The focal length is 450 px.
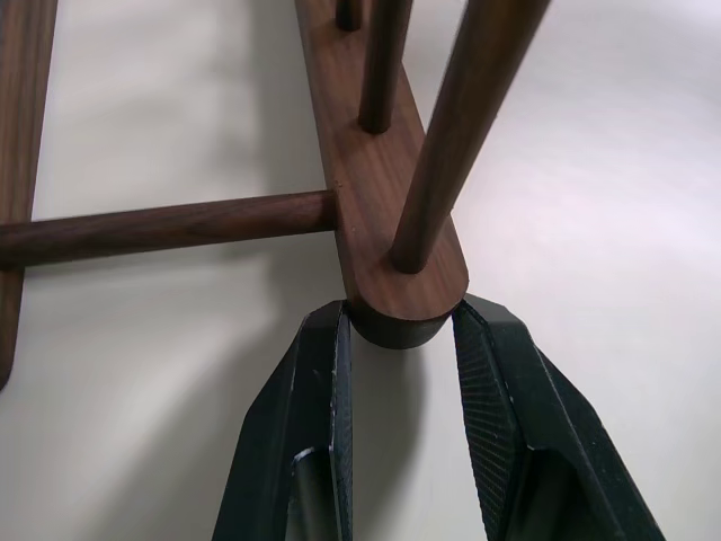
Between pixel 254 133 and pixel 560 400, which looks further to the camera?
pixel 254 133

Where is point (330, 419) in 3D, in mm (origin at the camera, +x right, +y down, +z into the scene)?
(-4, 21, 63)

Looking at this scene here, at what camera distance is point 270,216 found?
0.100 meters

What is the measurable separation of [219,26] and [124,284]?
0.101 metres

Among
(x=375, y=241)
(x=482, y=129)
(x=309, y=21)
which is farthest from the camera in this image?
(x=309, y=21)

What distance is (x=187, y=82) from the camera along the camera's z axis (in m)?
0.142

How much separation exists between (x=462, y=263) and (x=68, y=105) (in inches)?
5.04

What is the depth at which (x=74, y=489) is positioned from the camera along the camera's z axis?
3.63 inches

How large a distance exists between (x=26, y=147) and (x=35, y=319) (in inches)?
1.97

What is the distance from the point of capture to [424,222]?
0.076 meters

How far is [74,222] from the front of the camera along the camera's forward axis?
0.314 ft

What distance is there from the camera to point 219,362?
0.340 feet

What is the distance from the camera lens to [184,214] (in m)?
0.097

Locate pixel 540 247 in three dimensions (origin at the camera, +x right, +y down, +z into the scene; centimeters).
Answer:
(5.4, -0.8, 13.2)

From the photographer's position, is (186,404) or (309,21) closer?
(186,404)

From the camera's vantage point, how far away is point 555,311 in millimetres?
122

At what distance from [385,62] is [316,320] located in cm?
5.5

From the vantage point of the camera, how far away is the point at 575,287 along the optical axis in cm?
12.7

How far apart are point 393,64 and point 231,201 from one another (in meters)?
0.046

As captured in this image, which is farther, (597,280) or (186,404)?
(597,280)

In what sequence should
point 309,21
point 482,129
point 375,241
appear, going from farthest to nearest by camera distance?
1. point 309,21
2. point 375,241
3. point 482,129

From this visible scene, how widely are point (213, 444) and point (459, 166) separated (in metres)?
0.077

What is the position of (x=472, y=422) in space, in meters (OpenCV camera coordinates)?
(0.020, 0.027, 0.079)
